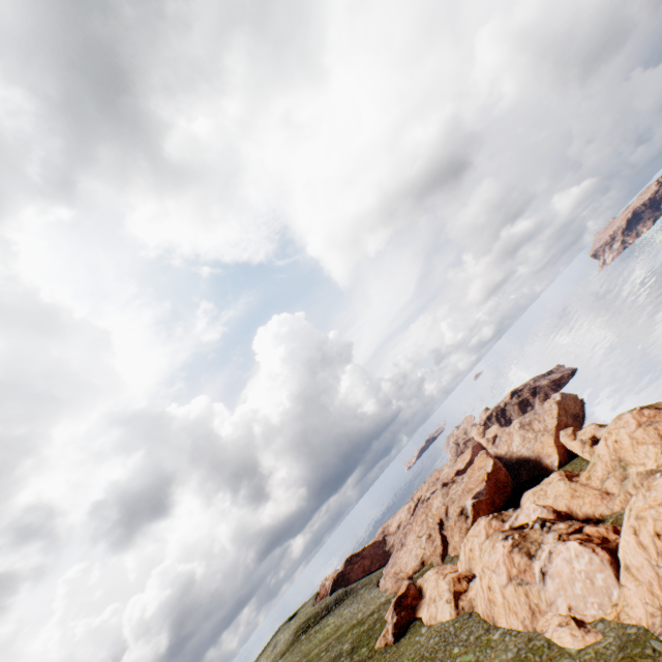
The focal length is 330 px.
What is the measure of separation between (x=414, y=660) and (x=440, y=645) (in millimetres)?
3220

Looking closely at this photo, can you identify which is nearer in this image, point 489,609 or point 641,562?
point 641,562

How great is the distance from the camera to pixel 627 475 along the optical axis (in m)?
42.3

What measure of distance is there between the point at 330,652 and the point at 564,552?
4555 cm

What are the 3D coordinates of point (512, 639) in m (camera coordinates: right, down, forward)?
(16.01, 27.23, 29.19)

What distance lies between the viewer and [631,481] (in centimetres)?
3850

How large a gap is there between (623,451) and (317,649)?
60.0 meters

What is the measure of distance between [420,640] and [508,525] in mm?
18140

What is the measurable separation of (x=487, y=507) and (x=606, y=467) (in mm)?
25687

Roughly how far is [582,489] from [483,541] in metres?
15.6

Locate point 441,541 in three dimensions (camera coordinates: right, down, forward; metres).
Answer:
(22.17, 42.37, 66.62)

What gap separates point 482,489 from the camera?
222ft

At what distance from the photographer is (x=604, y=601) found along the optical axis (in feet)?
83.6

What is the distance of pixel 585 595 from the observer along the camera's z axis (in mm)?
26578

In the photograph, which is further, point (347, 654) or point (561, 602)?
point (347, 654)

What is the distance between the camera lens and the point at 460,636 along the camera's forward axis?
114ft

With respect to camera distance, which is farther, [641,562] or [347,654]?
[347,654]

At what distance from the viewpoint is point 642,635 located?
21125 mm

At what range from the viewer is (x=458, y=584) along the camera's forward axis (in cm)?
4312

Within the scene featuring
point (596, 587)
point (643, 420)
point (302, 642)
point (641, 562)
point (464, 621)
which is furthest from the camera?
point (302, 642)

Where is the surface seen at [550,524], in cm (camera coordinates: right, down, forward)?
(2198, 1939, 3309)

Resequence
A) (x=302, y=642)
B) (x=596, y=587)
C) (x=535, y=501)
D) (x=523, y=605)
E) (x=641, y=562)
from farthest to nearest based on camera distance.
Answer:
(x=302, y=642) → (x=535, y=501) → (x=523, y=605) → (x=596, y=587) → (x=641, y=562)

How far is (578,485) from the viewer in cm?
4850
